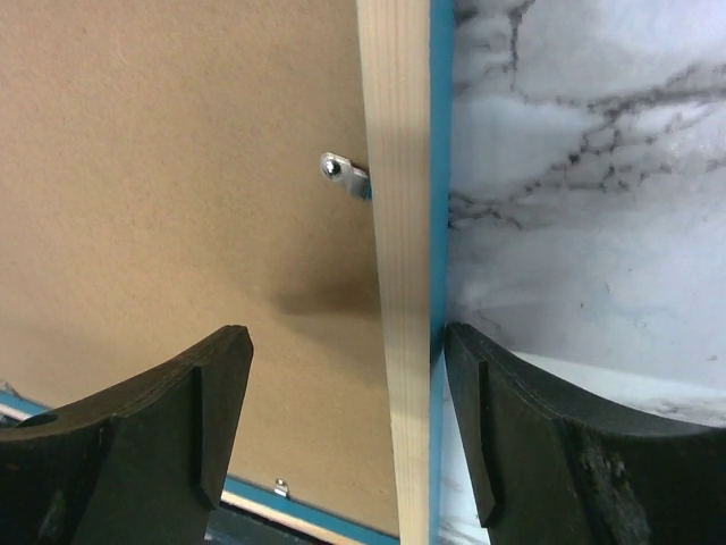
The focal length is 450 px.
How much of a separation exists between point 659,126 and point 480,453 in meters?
0.087

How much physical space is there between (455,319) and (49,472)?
0.115 meters

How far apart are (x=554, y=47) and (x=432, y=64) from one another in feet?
0.087

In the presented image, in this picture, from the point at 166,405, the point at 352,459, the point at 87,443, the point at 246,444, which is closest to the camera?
the point at 87,443

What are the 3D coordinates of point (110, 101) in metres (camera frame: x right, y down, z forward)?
(-0.082, -0.055, 0.141)

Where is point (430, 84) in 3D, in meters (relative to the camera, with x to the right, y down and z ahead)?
(0.013, -0.039, 0.091)

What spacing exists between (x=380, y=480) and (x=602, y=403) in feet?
0.519

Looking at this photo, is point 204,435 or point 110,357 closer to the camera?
point 204,435

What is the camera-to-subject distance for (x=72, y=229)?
0.188 m

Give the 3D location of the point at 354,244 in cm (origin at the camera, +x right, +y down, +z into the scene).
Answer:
(-0.4, -0.9, 13.8)

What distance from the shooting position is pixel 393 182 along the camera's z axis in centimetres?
10.6

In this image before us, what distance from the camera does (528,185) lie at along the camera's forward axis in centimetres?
11.2

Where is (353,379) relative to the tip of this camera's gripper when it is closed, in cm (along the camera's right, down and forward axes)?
(0.1, 2.2, 2.7)

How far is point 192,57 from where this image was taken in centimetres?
12.2

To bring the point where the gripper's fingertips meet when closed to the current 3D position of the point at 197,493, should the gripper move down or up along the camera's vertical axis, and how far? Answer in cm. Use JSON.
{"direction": "down", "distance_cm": 3.1}

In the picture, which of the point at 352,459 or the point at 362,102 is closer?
the point at 362,102

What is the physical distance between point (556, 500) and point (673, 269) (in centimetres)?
7.4

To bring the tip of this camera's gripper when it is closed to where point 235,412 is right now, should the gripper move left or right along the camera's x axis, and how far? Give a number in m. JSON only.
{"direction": "left", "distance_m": 0.033}

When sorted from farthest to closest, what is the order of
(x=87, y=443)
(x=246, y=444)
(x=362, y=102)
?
(x=246, y=444) > (x=362, y=102) > (x=87, y=443)

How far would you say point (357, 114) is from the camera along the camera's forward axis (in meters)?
0.114

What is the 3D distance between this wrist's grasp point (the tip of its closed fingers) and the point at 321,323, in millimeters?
18

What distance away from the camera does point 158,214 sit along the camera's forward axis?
162 millimetres

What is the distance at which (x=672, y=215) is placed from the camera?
0.341 feet

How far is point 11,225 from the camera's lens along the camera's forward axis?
204 millimetres

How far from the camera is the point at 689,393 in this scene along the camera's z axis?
0.131 meters

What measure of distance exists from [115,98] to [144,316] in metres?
0.102

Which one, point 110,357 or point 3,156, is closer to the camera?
point 3,156
